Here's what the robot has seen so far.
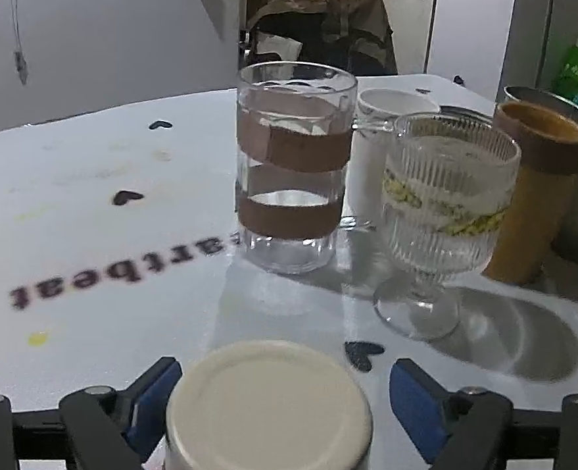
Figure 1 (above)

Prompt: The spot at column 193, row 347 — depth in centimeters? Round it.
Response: 28

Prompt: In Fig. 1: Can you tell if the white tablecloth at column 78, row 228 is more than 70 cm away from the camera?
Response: nope

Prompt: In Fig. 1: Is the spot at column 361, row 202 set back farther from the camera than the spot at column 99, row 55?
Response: nope

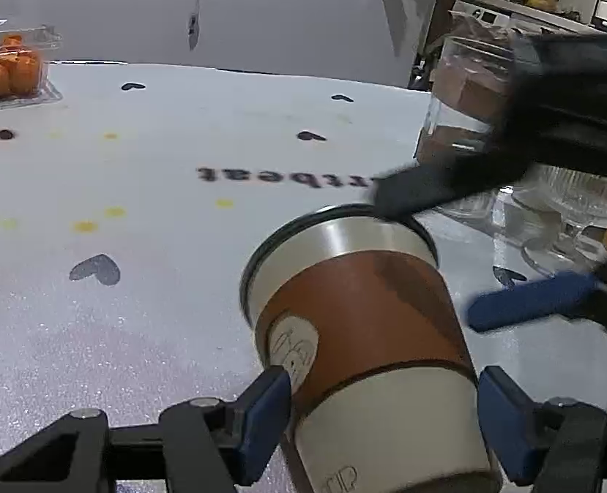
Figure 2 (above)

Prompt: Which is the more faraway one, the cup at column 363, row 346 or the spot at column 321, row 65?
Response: spot at column 321, row 65

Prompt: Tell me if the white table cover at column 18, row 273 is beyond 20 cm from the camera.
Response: yep

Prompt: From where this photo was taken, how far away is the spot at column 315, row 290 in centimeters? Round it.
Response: 15

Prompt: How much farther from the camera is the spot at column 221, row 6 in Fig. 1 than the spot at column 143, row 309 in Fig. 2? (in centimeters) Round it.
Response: 93

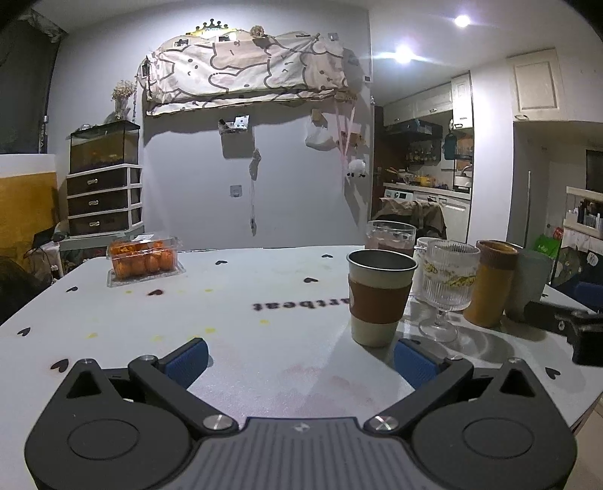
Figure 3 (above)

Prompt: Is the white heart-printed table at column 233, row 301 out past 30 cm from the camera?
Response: yep

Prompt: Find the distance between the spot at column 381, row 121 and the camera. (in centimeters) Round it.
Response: 328

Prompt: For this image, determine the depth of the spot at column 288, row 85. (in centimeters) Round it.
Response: 110

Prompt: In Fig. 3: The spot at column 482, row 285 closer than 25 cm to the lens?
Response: nope

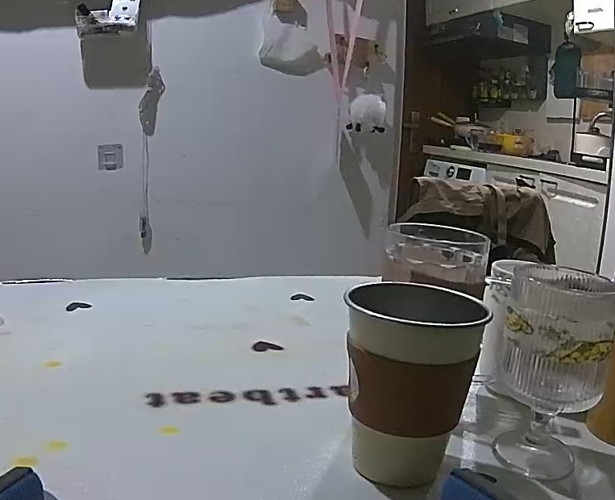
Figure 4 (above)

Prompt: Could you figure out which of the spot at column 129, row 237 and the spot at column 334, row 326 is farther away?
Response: spot at column 129, row 237

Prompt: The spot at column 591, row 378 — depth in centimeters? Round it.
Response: 33

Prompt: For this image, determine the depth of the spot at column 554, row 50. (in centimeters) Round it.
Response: 308

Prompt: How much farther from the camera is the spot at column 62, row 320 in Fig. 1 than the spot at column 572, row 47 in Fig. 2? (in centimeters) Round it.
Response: 17

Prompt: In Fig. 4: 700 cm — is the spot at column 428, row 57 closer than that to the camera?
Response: yep

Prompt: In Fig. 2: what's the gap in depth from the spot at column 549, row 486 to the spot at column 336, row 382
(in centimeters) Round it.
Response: 7

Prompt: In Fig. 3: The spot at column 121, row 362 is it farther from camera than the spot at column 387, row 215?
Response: nope

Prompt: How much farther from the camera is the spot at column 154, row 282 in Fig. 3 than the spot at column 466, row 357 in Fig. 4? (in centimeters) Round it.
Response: 20

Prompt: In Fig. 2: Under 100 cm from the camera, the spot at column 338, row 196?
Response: yep

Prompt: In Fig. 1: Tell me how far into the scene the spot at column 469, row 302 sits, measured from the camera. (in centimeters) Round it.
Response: 33

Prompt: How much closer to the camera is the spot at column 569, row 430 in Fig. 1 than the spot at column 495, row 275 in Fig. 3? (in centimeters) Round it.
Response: 25

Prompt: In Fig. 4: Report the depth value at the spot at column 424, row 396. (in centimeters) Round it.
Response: 31

